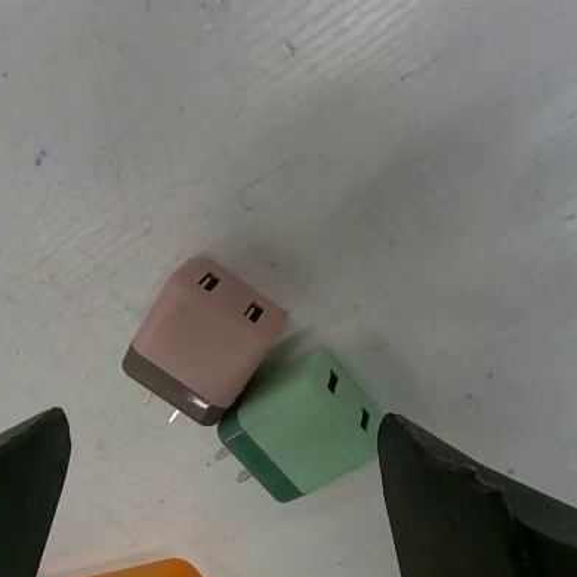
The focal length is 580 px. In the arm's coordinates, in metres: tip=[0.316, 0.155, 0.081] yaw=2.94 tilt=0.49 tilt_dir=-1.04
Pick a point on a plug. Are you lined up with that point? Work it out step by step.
Plug: pixel (209, 329)
Where the gripper would land: (280, 341)
Error right in the picture ≈ -0.021 m
Error up in the picture ≈ 0.005 m
Picture right, in the arm's axes = (cos(yaw), sin(yaw)) = (cos(2.94), sin(2.94)) = (-0.980, 0.200)
Picture up, in the arm's axes = (-sin(yaw), cos(yaw)) = (-0.200, -0.980)
Move = error right * picture right + error up * picture up = -0.021 * (-0.980, 0.200) + 0.005 * (-0.200, -0.980) = (0.020, -0.009) m
Target = tip + move = (0.316, 0.155) + (0.020, -0.009) = (0.336, 0.146) m
Length of the move = sqrt(0.020^2 + (-0.009)^2) = 0.022 m
Lined up (within 0.02 m)? 0.022 >= 0.02, so no
